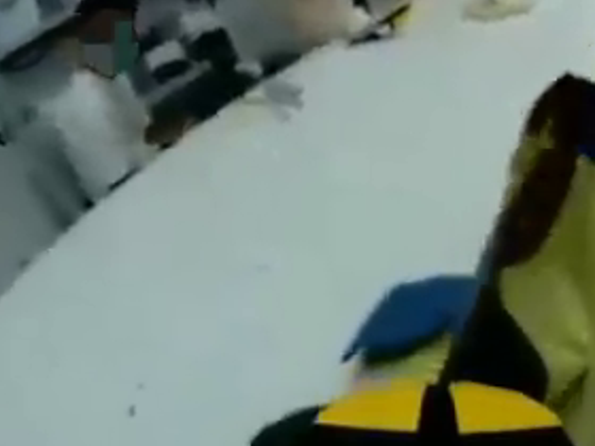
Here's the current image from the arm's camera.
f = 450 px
In this picture, how far from the camera is the spot at pixel (x=504, y=18)?
Answer: 56.4 cm.
In this picture, how far from the camera is the spot at pixel (x=353, y=177)?
Answer: 39.6 cm.
In this picture, how far from the camera is the spot at pixel (x=166, y=430)?
Answer: 28.2 cm.
